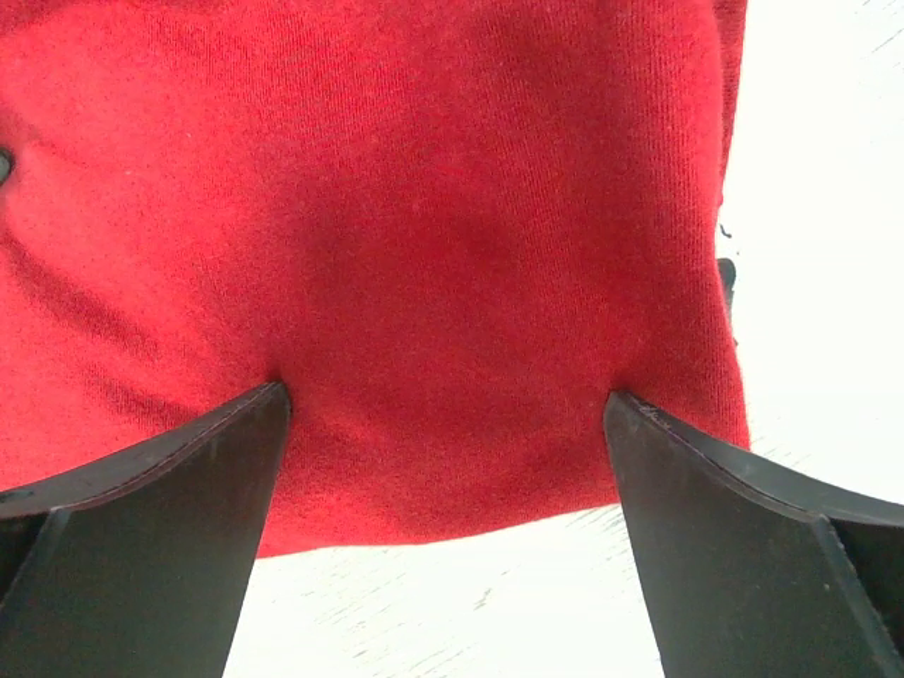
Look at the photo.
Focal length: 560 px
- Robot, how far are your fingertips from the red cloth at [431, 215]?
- It measures 50 millimetres.
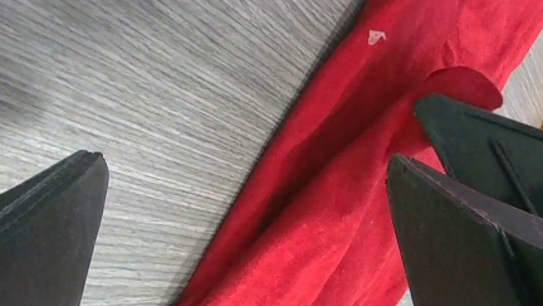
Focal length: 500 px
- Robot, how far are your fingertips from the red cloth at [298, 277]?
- It measures 137 millimetres.
